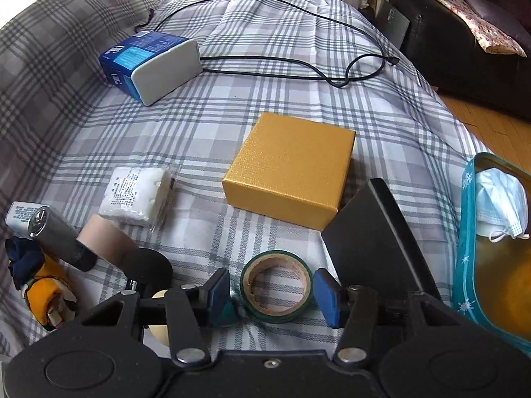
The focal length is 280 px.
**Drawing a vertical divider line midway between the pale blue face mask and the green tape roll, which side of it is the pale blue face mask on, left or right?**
right

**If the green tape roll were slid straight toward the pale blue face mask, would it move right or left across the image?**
right

